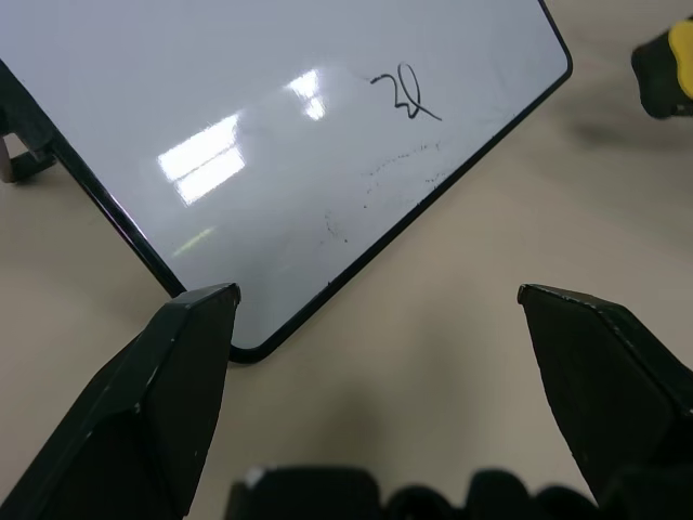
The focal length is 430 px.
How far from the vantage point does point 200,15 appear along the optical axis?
143mm

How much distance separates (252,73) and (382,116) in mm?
59

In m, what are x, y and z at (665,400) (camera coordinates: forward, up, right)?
(0.060, -0.020, 0.045)

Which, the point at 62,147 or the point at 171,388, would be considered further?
the point at 62,147

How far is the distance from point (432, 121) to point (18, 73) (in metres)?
0.155

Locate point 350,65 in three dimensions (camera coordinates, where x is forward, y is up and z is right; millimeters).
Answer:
(177, 81, 2)

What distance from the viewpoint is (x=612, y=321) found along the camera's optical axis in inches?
2.83

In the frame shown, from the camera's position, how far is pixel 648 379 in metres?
0.062

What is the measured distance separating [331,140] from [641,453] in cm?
14.1

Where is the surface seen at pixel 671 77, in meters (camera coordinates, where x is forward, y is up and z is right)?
(0.207, 0.090, 0.159)

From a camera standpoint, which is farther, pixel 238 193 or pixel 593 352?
pixel 238 193

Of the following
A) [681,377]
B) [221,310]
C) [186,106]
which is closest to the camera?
[681,377]

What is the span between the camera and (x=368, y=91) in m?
0.181

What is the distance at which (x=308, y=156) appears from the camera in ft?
0.538

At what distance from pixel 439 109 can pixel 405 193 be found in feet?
0.154

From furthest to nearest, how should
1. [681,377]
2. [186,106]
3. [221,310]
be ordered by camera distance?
[186,106] → [221,310] → [681,377]

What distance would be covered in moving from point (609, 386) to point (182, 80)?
0.144 meters

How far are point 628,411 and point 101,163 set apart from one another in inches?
5.48

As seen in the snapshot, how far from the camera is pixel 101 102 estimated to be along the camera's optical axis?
12.4cm

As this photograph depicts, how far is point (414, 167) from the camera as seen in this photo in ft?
0.633

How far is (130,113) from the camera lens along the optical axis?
12.9 centimetres

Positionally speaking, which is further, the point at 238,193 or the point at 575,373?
the point at 238,193

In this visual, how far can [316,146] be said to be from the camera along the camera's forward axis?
0.546 feet
